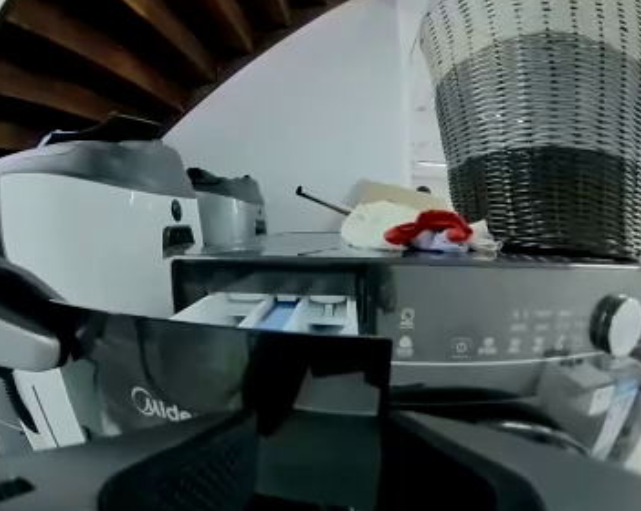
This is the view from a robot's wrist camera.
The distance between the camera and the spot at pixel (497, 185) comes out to 34.4 centimetres.
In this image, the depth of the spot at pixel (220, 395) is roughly 9.9 centimetres.
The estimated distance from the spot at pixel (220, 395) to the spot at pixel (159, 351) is 3.3 centimetres.
